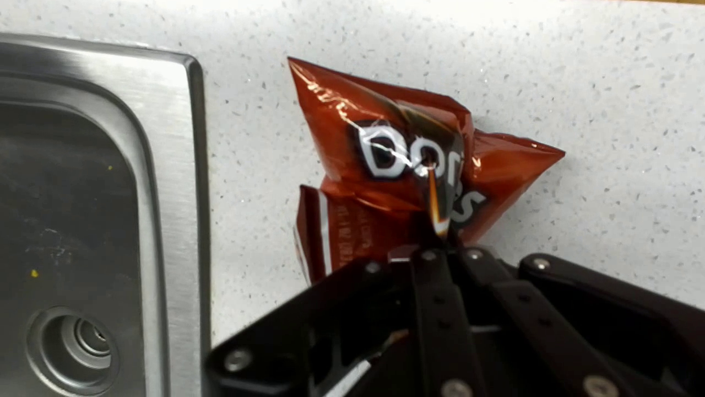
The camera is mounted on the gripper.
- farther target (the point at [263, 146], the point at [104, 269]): the point at [104, 269]
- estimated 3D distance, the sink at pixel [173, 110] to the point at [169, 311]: 12.6 cm
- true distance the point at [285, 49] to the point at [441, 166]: 13.0 cm
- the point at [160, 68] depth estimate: 22.6 cm
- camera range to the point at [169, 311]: 25.7 cm
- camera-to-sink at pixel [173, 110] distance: 23.0 cm
